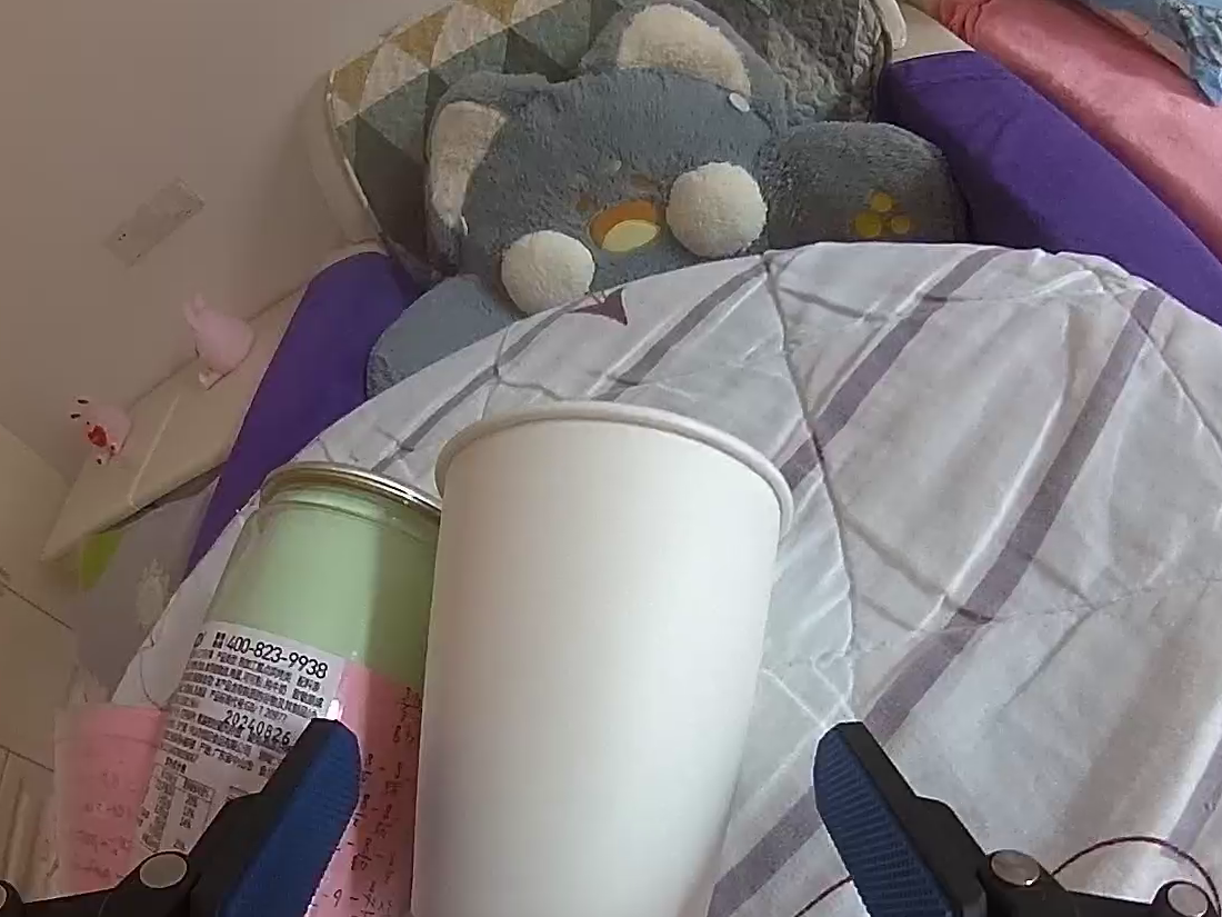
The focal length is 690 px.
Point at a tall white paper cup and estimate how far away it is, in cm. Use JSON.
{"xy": [606, 549], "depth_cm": 10.7}
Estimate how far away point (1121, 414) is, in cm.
13.0
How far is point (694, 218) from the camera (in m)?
0.573
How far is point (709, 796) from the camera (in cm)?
10.8
